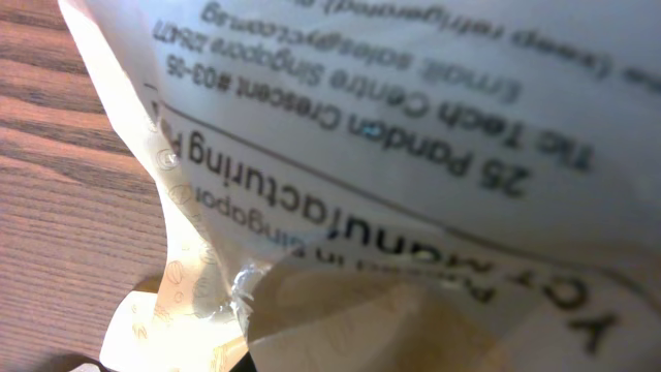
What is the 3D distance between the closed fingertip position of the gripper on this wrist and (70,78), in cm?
9.1

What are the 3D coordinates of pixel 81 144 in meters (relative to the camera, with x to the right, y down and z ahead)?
(-0.070, -0.012, 0.093)

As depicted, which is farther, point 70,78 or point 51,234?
point 51,234

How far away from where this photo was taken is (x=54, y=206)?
0.103 meters

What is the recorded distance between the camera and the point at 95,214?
0.337 feet

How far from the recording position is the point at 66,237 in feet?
0.355

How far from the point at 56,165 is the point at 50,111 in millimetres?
17

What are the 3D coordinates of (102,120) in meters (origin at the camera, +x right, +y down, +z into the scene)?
(-0.061, -0.018, 0.089)

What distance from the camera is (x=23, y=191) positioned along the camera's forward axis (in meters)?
0.102

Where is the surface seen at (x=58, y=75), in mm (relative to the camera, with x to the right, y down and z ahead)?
(-70, -28, 85)

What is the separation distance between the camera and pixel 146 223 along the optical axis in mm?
102

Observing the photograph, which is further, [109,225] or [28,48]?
[109,225]

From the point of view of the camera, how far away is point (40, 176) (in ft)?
0.325

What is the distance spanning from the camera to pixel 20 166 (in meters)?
0.099

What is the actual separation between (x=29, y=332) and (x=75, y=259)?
0.171ft

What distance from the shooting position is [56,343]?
13.4 centimetres

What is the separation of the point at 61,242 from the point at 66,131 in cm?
4.2

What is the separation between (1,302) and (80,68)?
0.106 meters

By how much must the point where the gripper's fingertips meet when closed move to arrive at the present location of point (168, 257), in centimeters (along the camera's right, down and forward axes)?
(-5.0, -1.1, 0.9)

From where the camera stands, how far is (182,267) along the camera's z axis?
0.340ft

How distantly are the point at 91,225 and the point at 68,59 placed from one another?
0.165 ft

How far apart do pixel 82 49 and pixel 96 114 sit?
16 millimetres

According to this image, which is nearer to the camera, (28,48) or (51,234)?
(28,48)
